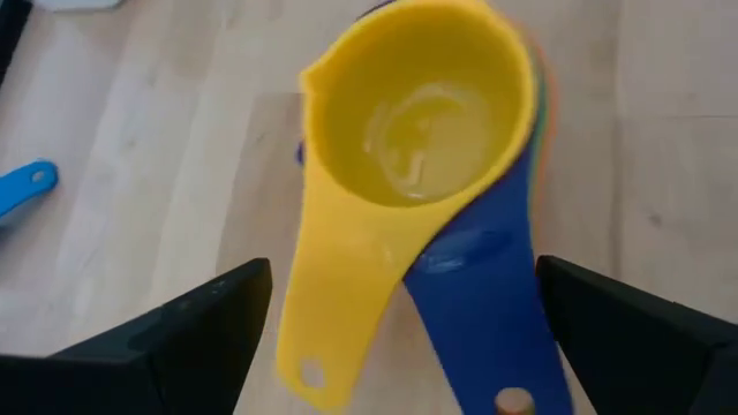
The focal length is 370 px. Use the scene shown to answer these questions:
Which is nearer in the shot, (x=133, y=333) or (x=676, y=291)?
(x=133, y=333)

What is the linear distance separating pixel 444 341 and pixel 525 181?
0.158ft

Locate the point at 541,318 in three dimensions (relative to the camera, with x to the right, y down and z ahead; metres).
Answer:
(0.044, 0.028, 0.096)

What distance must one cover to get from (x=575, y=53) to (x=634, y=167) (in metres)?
0.058

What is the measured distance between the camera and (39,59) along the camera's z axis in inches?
13.05

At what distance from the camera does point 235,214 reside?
0.211 m

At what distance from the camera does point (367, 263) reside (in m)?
0.105

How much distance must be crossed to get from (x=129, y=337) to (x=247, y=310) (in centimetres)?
3.0

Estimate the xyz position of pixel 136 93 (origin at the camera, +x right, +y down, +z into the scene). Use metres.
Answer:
(-0.172, -0.086, 0.271)

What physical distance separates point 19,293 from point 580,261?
13.97 inches

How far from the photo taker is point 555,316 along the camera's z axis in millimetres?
97

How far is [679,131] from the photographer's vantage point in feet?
0.472

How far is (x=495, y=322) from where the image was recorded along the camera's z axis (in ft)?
0.320

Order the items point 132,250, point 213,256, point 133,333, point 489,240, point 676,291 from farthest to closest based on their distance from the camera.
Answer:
point 132,250
point 213,256
point 676,291
point 489,240
point 133,333

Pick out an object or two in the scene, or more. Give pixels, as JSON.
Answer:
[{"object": "yellow cup", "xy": [421, 110]}]

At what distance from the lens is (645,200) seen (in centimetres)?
14.3

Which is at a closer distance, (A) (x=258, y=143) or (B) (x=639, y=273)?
(B) (x=639, y=273)

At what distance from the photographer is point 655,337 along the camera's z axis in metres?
0.067
